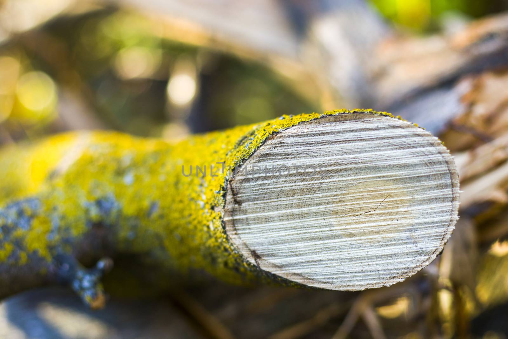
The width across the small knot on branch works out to 0.013 m.
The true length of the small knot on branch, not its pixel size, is 0.018 m.
